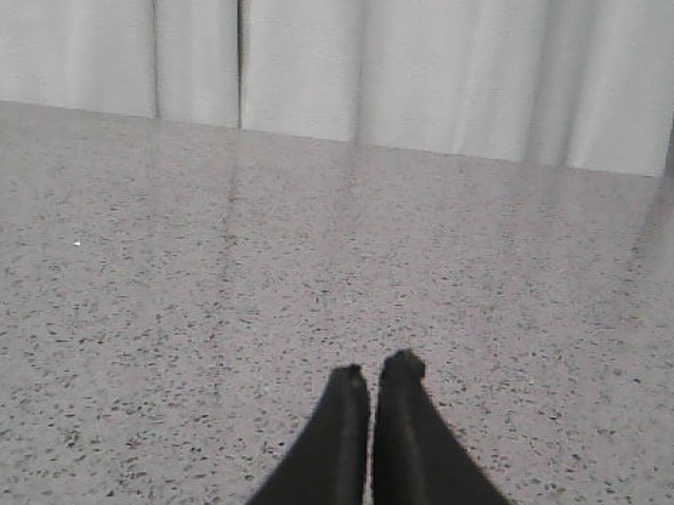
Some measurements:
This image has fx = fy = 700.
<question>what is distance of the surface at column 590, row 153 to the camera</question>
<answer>0.631 m</answer>
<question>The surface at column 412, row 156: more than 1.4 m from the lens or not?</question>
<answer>no</answer>
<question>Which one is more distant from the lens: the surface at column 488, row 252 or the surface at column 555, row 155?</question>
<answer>the surface at column 555, row 155</answer>
